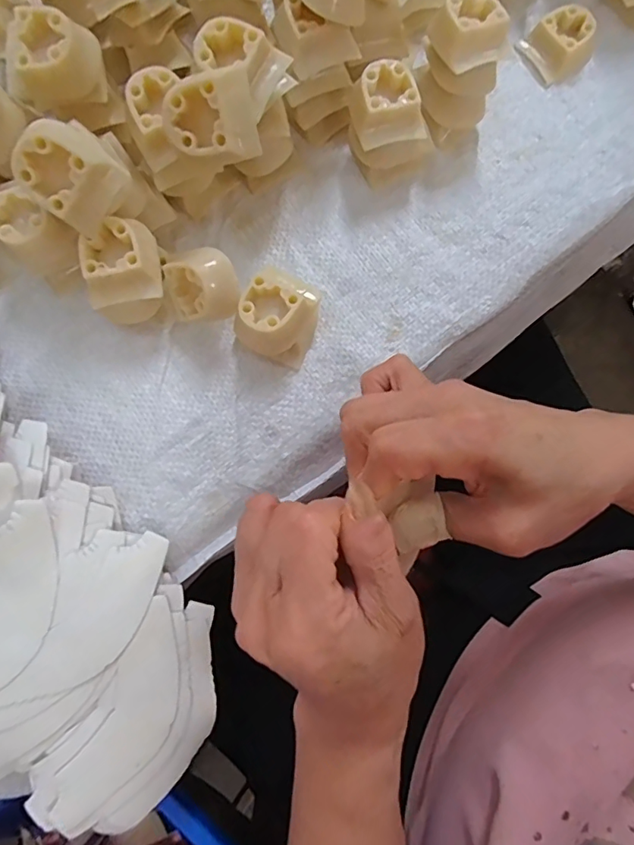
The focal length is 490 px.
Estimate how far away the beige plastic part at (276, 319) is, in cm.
27.5
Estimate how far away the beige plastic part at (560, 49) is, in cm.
31.8
